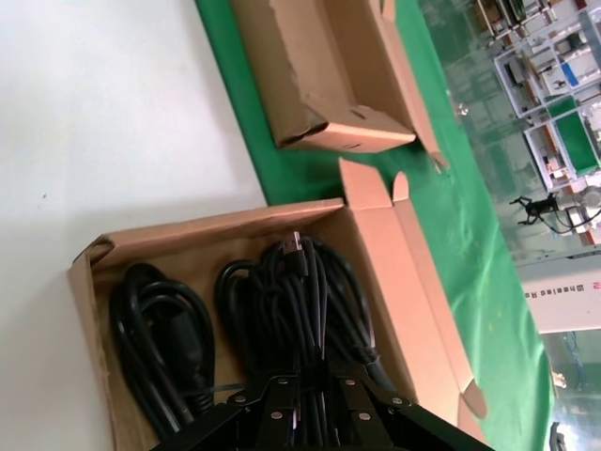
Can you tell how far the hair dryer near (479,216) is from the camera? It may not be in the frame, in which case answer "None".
None
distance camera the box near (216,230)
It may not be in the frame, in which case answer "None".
201 millimeters
